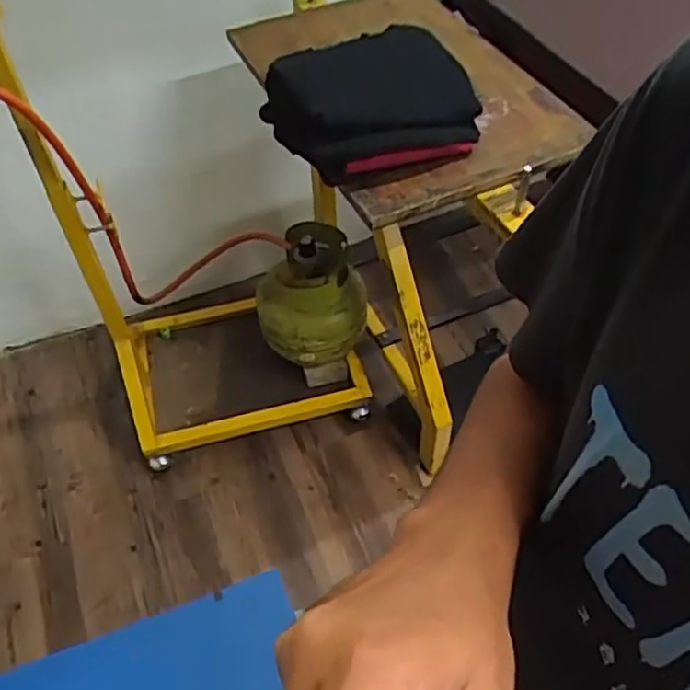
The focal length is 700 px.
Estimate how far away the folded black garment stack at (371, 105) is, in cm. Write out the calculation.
Edges: (274, 135), (470, 80)
Physical size ≈ 30.9 cm
Apparent size = √((470 − 274)² + (135 − 80)²) = 204 px
Distance from the camera = focal length × physical size ÷ apparent size = 700 × 30.9 ÷ 204 = 106.0 cm
